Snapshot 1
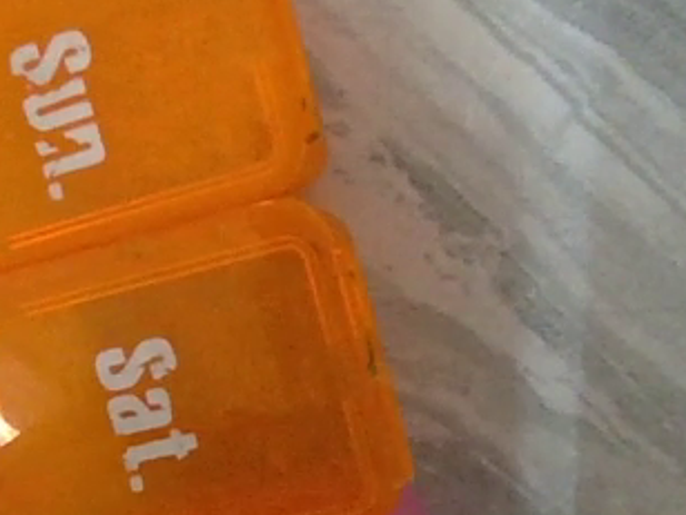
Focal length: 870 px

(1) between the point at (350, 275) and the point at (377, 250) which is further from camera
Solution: The point at (377, 250)
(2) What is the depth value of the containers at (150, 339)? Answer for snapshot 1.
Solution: Approximately 2.8 inches
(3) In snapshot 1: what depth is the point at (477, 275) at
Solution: Approximately 3.6 inches
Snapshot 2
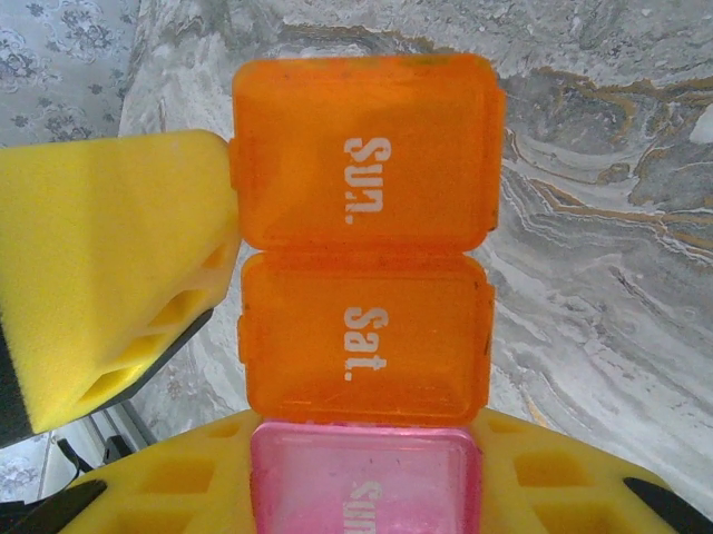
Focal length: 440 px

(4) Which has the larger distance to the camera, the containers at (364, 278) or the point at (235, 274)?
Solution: The point at (235, 274)
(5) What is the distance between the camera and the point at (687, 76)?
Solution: Approximately 5.3 inches
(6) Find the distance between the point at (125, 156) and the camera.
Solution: Approximately 2.8 inches
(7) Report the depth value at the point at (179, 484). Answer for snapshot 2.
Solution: Approximately 2.8 inches
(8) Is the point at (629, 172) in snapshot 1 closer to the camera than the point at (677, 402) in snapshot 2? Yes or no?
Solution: Yes
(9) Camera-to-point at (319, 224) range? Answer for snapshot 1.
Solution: Approximately 2.7 inches
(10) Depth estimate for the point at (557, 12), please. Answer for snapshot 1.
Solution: Approximately 3.5 inches
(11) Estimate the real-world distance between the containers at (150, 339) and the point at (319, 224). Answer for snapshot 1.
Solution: Approximately 0.7 inches
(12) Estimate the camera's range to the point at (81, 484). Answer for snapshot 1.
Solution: Approximately 2.8 inches
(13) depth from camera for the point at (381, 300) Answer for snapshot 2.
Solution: Approximately 2.7 inches
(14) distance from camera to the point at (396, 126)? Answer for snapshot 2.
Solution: Approximately 2.6 inches
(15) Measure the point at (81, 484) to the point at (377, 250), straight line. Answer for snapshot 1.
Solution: Approximately 1.5 inches
